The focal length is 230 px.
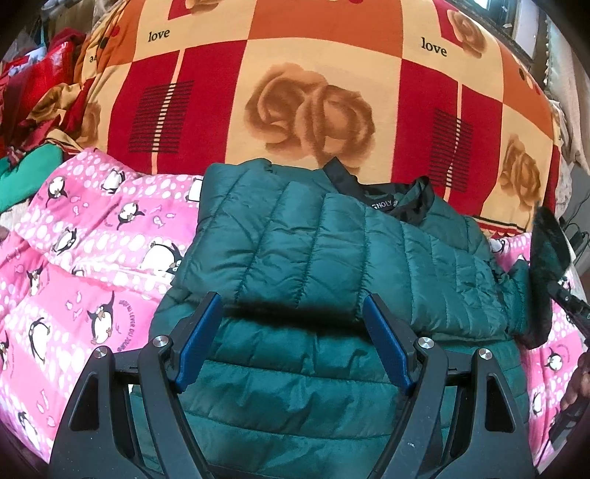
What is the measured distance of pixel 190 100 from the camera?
0.301 metres

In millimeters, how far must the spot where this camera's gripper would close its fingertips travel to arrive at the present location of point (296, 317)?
43

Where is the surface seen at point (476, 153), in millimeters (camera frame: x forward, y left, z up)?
(304, -355, 170)

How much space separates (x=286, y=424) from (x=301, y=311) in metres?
0.087

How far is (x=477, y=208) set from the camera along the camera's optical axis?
33.6cm

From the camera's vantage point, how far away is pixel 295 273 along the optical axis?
177 mm

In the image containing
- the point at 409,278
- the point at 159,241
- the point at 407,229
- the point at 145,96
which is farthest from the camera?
the point at 145,96

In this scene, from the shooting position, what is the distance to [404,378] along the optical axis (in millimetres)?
61

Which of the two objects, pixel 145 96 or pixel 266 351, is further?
pixel 145 96

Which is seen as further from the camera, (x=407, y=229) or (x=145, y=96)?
(x=145, y=96)

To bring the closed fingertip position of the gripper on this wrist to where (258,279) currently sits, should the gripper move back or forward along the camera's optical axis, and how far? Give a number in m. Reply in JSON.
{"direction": "forward", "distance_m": 0.041}

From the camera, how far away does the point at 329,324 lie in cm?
17.1

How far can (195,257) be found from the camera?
176 mm

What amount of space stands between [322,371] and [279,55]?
1.346 ft

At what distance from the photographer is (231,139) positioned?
0.316m

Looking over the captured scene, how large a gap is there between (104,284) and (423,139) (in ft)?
1.610

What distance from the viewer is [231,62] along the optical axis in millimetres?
279

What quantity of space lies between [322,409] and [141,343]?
0.517 feet

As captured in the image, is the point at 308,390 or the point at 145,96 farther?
the point at 145,96

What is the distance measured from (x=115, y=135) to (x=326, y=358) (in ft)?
1.617

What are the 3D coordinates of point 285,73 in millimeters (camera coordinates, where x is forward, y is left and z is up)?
(280, 11, 258)

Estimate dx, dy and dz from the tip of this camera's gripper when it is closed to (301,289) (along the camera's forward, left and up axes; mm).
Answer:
(39, -8, -1)

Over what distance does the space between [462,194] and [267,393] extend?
434 millimetres

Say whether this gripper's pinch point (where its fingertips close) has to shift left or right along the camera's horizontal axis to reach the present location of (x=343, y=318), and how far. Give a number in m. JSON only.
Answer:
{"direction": "right", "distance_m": 0.040}

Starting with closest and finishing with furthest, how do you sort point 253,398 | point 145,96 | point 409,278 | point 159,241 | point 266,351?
1. point 253,398
2. point 266,351
3. point 409,278
4. point 159,241
5. point 145,96

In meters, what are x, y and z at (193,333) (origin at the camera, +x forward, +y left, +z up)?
(0.079, 0.039, -0.036)

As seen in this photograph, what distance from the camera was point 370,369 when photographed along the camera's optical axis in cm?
15.4
